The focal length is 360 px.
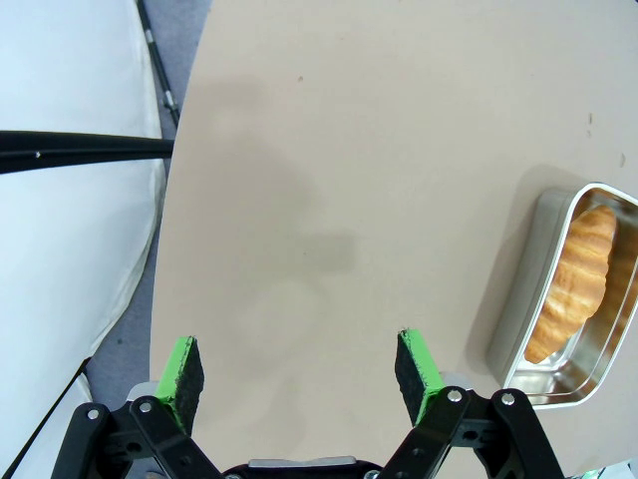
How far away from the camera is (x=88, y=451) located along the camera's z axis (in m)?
0.07

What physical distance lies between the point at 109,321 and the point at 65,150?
93.0 cm

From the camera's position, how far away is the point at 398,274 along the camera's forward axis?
0.27 metres

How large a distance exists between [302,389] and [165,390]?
0.686 feet

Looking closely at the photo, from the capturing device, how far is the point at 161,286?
262mm

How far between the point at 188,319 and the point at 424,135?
22.6 centimetres

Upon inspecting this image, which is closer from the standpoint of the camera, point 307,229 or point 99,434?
point 99,434

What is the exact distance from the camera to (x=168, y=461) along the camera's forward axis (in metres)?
0.07

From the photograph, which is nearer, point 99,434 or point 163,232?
point 99,434

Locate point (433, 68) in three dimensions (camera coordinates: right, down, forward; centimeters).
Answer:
(8.1, -12.5, 22.8)

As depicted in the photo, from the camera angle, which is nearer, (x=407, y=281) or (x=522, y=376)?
(x=407, y=281)

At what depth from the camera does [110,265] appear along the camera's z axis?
1011 mm

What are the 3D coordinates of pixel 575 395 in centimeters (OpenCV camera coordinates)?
(23.6, 13.9, 25.2)

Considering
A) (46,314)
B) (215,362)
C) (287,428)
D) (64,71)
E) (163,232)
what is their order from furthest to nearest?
1. (46,314)
2. (64,71)
3. (287,428)
4. (215,362)
5. (163,232)

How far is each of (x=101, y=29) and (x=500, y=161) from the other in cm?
100.8

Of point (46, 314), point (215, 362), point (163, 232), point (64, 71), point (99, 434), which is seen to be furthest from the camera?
point (46, 314)

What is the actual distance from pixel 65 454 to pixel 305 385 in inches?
9.44

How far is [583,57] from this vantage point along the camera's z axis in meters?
0.22

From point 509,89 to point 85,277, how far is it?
107.4 centimetres

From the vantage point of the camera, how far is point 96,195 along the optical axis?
2.617 ft

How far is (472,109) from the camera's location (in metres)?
0.24

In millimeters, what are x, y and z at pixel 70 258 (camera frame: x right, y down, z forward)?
(-641, 37, 780)

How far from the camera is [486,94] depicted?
0.23 metres
